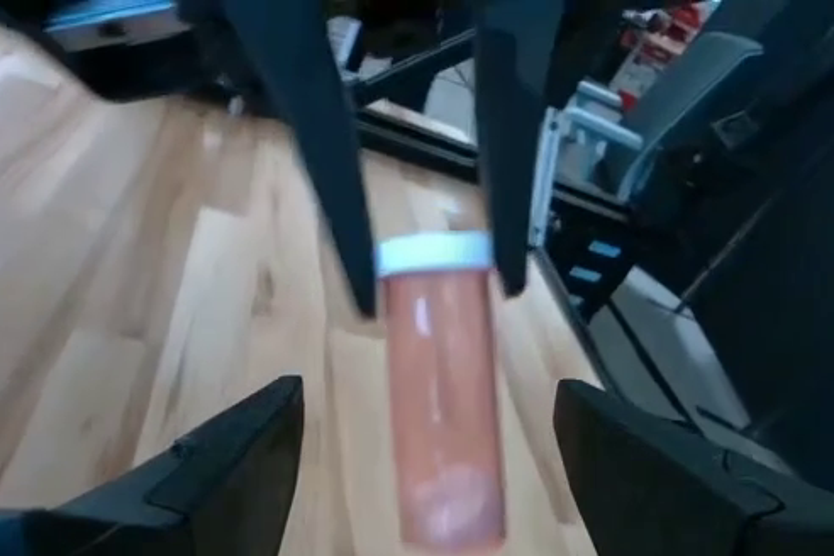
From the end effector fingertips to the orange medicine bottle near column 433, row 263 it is 0.028 m.
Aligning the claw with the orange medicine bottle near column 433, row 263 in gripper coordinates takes 0.002 m to the left and 0.027 m up.
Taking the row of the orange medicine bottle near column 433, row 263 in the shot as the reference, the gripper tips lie below it.
